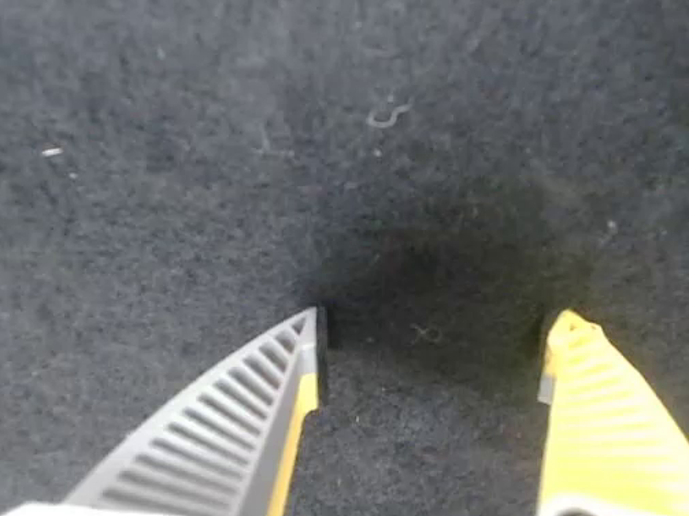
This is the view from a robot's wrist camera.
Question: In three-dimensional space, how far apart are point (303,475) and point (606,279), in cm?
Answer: 7.8

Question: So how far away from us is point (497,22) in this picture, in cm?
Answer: 8.1

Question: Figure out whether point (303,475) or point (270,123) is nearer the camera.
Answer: point (270,123)

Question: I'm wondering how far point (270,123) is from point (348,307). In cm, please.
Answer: 3.7

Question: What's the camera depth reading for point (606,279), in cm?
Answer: 10.5

